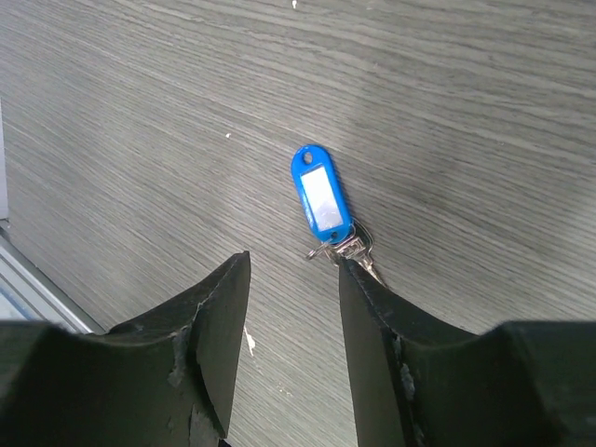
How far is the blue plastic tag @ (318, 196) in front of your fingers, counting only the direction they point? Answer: 3.9 cm
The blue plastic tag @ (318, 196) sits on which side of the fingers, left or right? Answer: right
